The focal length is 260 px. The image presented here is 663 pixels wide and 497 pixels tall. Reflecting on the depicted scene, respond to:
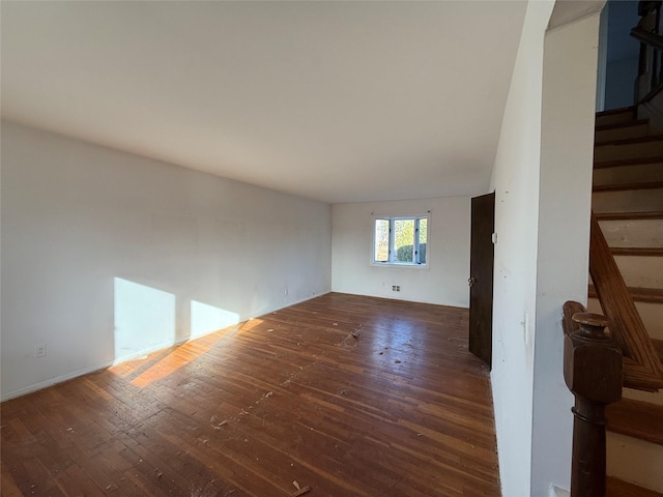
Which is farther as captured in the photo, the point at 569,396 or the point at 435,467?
the point at 435,467

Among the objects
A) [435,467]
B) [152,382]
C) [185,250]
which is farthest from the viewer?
[185,250]

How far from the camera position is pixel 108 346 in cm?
283

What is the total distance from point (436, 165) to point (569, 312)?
9.72 feet

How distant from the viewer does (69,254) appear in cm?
255

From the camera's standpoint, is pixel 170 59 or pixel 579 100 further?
pixel 170 59

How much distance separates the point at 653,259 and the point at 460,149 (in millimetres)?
1872

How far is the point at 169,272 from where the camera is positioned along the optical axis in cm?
335

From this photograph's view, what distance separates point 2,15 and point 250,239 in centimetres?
351

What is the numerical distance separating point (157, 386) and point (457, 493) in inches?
103

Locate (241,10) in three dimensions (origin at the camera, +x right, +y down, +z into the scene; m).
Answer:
(-0.38, -1.01, 1.09)

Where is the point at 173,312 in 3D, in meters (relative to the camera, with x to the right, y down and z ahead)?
(-2.10, 0.85, 3.42)

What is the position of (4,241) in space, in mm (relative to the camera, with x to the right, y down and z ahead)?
(-2788, -57, 2195)

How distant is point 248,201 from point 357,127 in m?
2.81

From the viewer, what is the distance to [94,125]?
223cm

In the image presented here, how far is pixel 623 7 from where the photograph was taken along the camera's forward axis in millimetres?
3332

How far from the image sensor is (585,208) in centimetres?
69

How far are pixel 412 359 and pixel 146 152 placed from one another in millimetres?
3917

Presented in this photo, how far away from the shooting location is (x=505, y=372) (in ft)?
5.18

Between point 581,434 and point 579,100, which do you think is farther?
point 579,100

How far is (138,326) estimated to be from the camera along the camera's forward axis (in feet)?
10.0

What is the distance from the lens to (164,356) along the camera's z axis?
3.12 m

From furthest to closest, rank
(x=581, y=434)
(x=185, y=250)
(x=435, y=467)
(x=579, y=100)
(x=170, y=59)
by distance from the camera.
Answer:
(x=185, y=250)
(x=435, y=467)
(x=170, y=59)
(x=579, y=100)
(x=581, y=434)
